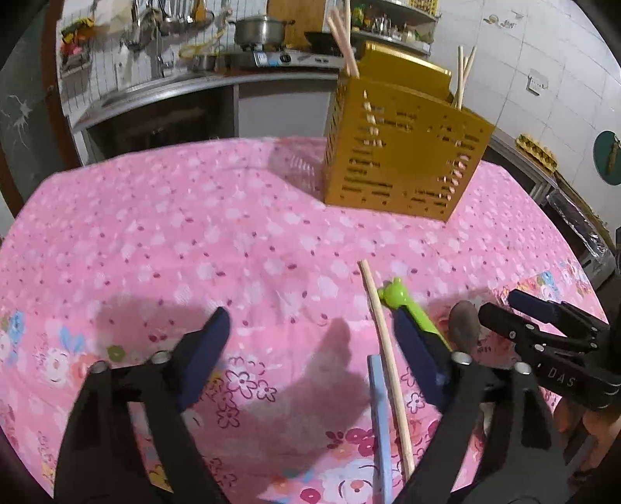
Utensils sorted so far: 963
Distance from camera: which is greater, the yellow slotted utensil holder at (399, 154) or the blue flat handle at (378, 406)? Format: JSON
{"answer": "yellow slotted utensil holder"}
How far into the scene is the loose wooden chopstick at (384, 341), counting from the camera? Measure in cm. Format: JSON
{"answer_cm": 14.4}
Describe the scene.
A pink flowered cloth covers a table in a kitchen, with a yellow slotted basket at the far side and a few utensils lying near the front. Black gripper jaws reach in from the bottom, and a counter with a pot stands in the background.
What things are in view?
Basket, chopsticks, spoon, green-handled utensil, blue handle, tablecloth, pot, gripper
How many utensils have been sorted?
963 utensils have been sorted so far.
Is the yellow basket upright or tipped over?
The yellow basket is upright.
